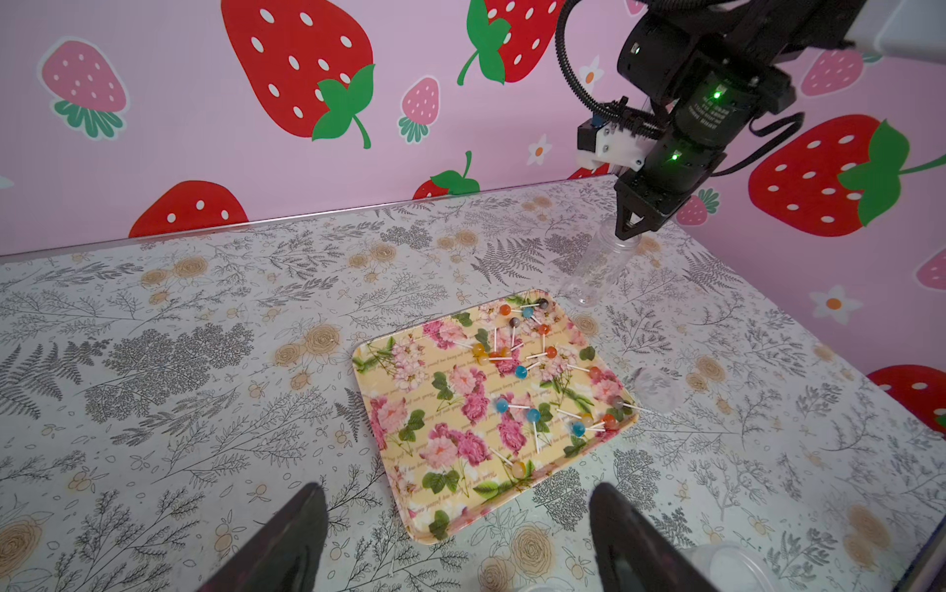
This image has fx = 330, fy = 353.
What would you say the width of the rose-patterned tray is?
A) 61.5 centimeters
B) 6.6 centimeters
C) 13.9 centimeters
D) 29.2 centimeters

D

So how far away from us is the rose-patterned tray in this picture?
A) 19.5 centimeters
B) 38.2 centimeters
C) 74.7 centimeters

B

